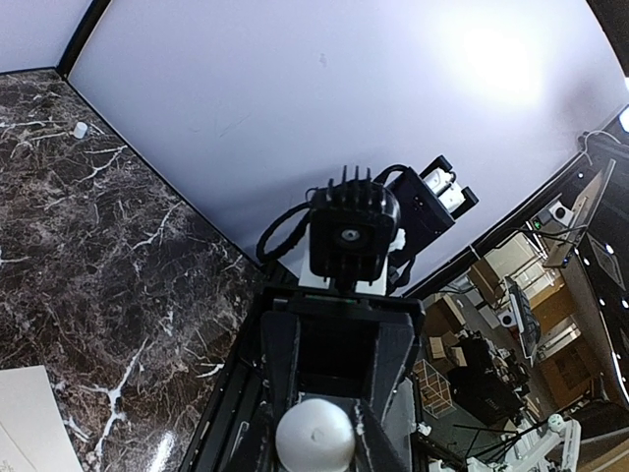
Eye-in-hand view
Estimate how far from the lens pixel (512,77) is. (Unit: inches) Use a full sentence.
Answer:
Relative to the camera, pixel (512,77) sits at a depth of 20.7 in.
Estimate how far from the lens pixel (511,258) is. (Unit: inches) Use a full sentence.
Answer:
Relative to the camera, pixel (511,258) sits at a depth of 185.2 in.
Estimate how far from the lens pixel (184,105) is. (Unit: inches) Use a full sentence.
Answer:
Relative to the camera, pixel (184,105) sits at a depth of 25.7 in.
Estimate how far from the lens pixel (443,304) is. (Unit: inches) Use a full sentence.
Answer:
Relative to the camera, pixel (443,304) sits at a depth of 133.8 in.
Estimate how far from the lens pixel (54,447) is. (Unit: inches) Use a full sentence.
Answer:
Relative to the camera, pixel (54,447) sits at a depth of 8.9 in.
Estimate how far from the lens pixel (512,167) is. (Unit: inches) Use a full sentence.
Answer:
Relative to the camera, pixel (512,167) sits at a depth of 23.7 in.
